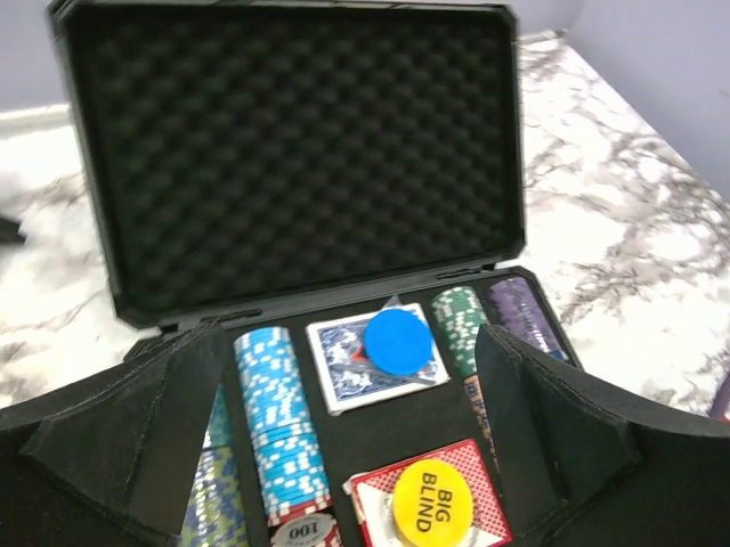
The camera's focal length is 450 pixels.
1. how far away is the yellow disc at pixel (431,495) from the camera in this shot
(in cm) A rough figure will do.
Depth: 27 cm.
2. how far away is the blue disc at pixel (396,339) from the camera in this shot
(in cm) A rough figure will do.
Depth: 32 cm.
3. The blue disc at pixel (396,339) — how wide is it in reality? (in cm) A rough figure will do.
About 5 cm, judging by the image.
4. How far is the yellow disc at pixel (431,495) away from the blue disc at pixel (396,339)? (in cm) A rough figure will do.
The distance is about 10 cm.
